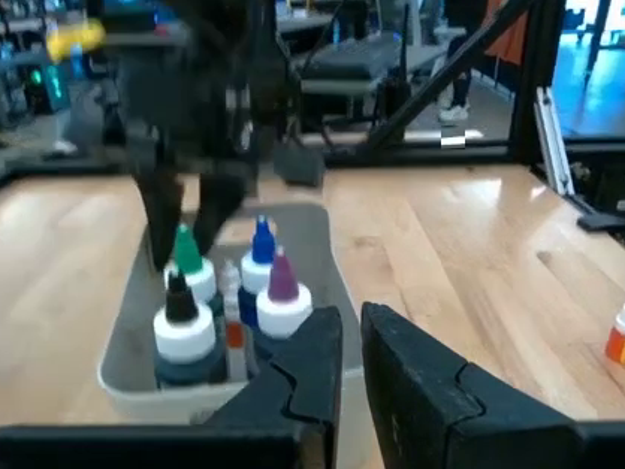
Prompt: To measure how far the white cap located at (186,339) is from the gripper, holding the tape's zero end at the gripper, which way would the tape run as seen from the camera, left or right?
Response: Left.

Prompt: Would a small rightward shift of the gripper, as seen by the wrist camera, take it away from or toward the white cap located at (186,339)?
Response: Away from.

